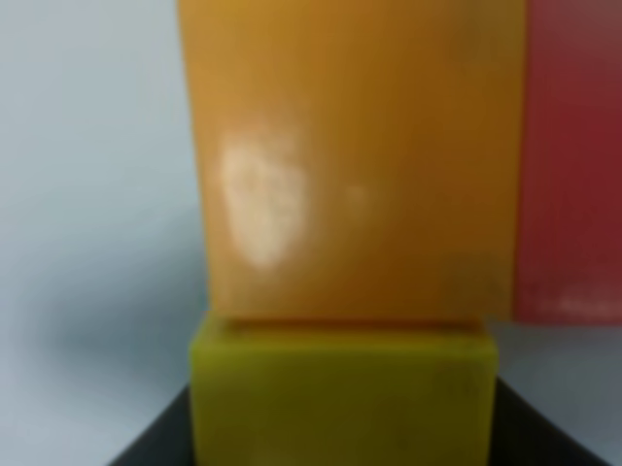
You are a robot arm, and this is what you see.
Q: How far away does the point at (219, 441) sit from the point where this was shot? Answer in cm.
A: 8.9 centimeters.
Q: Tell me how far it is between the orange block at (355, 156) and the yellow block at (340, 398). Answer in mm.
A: 36 millimeters.
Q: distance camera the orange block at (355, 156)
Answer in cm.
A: 7.9 centimeters.
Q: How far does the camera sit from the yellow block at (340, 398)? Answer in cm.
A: 8.8 centimeters.
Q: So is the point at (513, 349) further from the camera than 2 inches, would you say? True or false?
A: True.
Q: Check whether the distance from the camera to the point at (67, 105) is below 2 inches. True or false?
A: False.
